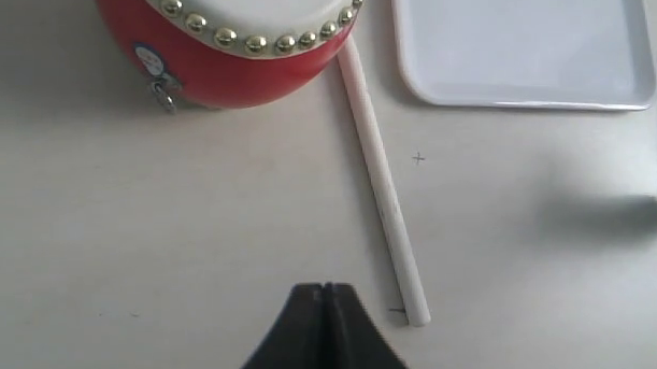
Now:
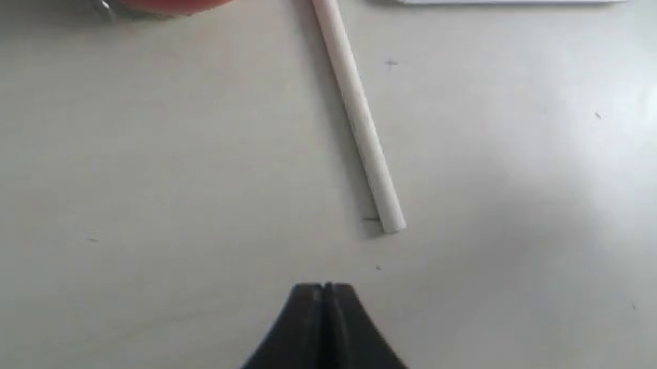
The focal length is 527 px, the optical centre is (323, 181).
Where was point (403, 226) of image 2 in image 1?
[428, 320]
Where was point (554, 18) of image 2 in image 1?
[572, 123]
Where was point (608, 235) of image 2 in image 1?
[630, 336]
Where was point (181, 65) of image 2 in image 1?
[226, 152]
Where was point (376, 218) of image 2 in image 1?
[402, 310]
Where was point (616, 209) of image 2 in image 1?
[637, 310]
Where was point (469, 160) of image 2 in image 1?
[492, 254]
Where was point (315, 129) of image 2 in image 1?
[346, 217]
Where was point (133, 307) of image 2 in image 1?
out of view
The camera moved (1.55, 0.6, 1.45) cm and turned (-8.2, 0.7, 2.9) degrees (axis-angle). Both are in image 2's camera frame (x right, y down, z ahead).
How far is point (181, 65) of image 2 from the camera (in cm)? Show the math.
Match in image 1: (226, 152)
Lens distortion: small
With the camera's turn undone = (226, 152) rotated by (8.2, -0.7, -2.9) degrees = (214, 80)
Shift in x = 214 − 181 = 33 px
Pixels from centre = 214 − 323 = -109 px
Depth = (focal length × move right − pixels from centre × move ahead) ÷ shift = (527 × 1.55 − (-109) × 1.45) ÷ 33 = (816.85 − (-158.05)) ÷ 33 = 974.9 ÷ 33 = 29.5 cm
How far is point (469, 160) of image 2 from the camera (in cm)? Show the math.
Match in image 1: (492, 254)
Lens distortion: small
With the camera's turn undone = (492, 254) rotated by (8.2, -0.7, -2.9) degrees = (485, 170)
Shift in x = 485 − 469 = 16 px
Pixels from centre = 485 − 323 = 162 px
Depth = (focal length × move right − pixels from centre × move ahead) ÷ shift = (527 × 1.55 − 162 × 1.45) ÷ 16 = (816.85 − 234.9) ÷ 16 = 581.95 ÷ 16 = 36.4 cm
